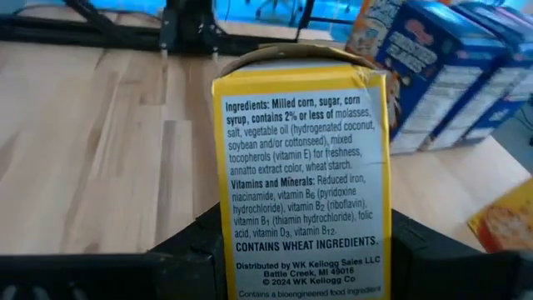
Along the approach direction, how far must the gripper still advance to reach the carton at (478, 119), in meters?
about 0.161 m

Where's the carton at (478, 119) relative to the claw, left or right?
right

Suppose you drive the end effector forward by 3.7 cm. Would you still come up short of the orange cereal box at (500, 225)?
yes

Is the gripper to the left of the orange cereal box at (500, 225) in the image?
yes

